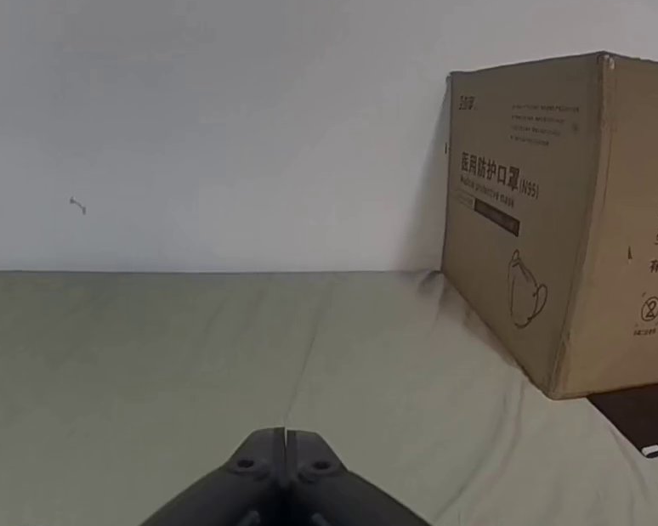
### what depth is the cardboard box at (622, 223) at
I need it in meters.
0.593 meters

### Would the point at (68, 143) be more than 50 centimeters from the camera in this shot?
yes

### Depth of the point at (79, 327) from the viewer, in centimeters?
82.2 centimeters

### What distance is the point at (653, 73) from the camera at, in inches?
21.0 inches

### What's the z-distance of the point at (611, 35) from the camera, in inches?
43.3 inches

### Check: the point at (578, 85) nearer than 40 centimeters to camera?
no

